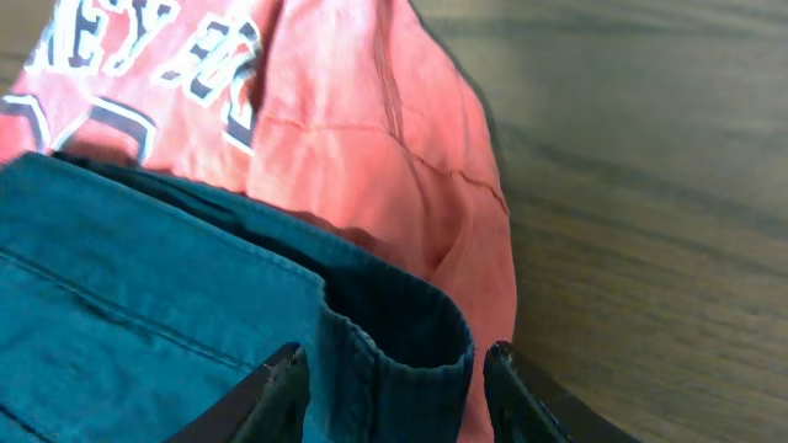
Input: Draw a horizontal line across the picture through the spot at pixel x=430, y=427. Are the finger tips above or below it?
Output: Above.
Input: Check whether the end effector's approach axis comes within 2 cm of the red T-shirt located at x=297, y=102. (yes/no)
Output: no
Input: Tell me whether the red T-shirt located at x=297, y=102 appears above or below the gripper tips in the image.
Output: Above.
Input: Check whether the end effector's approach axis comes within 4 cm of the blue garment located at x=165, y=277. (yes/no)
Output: no
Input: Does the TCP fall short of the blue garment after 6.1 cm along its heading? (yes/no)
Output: no
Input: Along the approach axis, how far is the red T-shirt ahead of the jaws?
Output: Approximately 8 cm.
